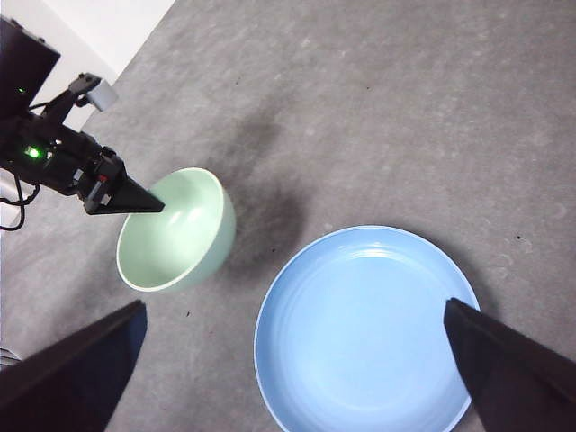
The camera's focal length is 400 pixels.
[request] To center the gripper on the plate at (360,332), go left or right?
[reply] Right
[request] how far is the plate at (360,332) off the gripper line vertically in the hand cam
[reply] 6.2 in down
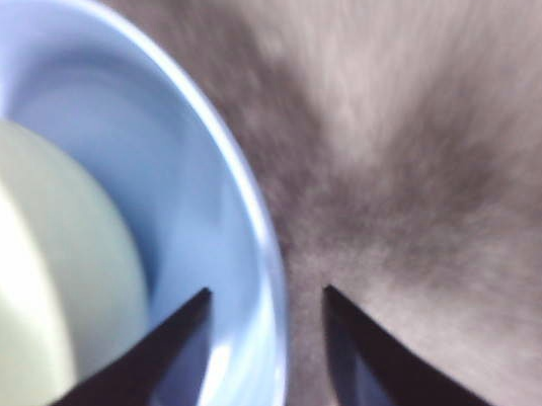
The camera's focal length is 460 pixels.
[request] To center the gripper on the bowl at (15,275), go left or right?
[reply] Left
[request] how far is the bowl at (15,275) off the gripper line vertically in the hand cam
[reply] 0.6 in up
